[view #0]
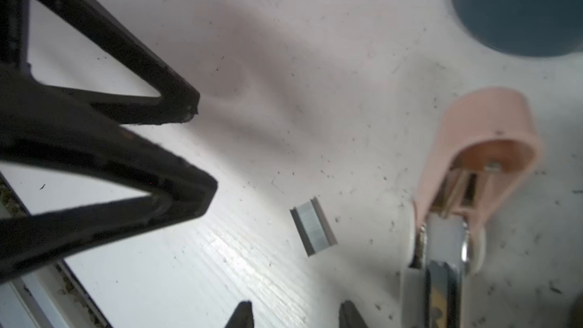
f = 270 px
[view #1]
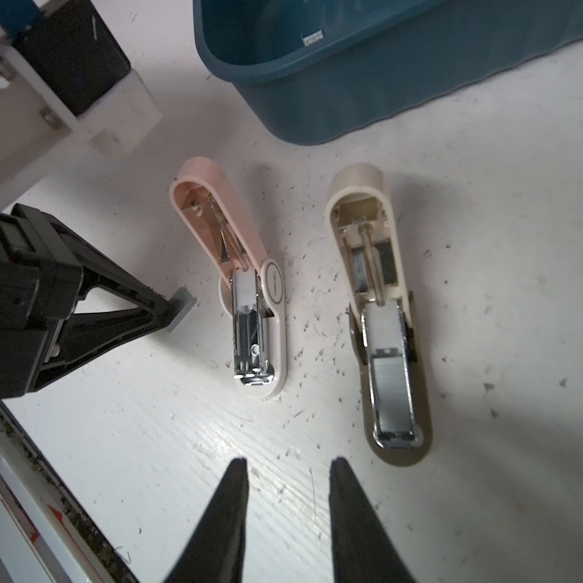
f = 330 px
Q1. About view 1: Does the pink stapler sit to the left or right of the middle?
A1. Left

